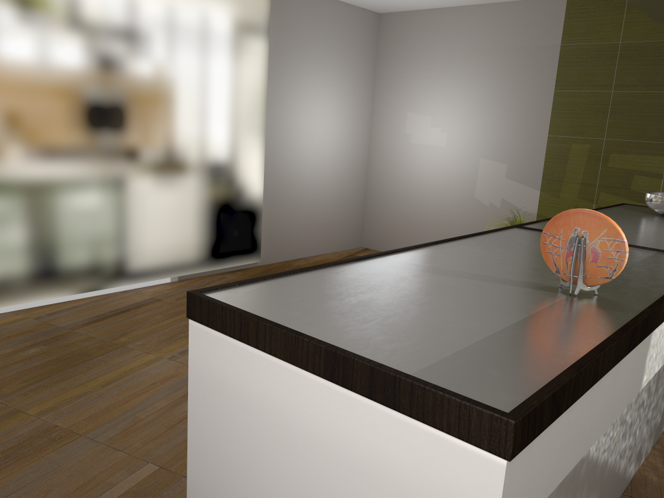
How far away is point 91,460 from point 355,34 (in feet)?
17.2

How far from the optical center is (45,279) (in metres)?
4.28

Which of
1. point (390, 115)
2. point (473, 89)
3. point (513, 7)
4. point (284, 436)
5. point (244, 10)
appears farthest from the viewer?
point (390, 115)

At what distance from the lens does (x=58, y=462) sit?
243 cm

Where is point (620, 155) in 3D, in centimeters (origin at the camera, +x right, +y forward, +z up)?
(257, 512, 83)

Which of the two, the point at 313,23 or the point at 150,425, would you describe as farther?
the point at 313,23

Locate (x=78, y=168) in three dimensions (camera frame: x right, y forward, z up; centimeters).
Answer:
(-190, 431, 60)

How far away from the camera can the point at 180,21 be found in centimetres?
472

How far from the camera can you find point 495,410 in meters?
0.70

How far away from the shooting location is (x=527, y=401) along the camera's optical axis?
29.0 inches

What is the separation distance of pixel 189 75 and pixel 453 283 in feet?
13.7

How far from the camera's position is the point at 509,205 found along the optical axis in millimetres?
5855

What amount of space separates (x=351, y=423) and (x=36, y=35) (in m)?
4.06

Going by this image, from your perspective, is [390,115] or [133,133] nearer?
[133,133]

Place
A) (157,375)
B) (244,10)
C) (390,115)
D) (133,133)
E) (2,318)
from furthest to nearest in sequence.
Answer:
(390,115)
(244,10)
(133,133)
(2,318)
(157,375)

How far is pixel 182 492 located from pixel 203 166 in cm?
339

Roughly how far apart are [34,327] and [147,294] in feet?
3.29

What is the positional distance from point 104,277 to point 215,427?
3.89m

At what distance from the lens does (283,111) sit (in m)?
5.78

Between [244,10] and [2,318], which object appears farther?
[244,10]

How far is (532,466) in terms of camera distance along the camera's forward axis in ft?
2.55

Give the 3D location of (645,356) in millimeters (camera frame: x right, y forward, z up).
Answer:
(669, 1228, -230)

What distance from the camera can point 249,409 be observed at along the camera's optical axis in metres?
1.02
